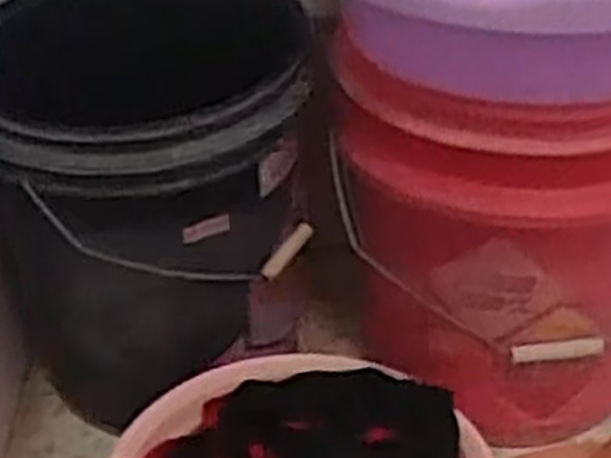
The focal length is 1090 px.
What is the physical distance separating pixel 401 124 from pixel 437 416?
0.259 m

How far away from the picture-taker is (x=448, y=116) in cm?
84.0

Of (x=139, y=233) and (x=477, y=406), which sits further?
(x=477, y=406)

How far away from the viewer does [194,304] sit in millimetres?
995

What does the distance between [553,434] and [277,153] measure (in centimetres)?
38.9

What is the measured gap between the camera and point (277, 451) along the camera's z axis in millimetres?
835

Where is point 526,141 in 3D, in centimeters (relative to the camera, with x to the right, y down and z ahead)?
(15.8, -6.2, 82.4)

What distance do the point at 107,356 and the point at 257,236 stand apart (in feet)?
0.649

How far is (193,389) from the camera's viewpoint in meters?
1.003

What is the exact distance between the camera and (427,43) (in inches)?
31.85

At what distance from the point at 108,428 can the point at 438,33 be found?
1.842 ft

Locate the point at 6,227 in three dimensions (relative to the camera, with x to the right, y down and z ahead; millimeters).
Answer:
(-253, -2, 900)

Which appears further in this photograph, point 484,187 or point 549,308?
point 549,308

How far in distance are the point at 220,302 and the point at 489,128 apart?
1.004 feet

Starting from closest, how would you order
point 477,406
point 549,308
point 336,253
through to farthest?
point 549,308 < point 477,406 < point 336,253

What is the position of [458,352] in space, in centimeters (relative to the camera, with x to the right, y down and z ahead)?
(13.4, 11.1, 98.7)

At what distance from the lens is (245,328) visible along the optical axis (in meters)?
1.043

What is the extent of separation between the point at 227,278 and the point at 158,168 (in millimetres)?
155

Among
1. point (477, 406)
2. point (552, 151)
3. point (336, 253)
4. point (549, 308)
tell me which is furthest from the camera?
point (336, 253)

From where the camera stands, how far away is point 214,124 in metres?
0.864

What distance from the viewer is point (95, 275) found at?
93.7 cm

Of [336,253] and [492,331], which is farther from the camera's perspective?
[336,253]

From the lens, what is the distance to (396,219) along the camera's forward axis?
3.069 ft
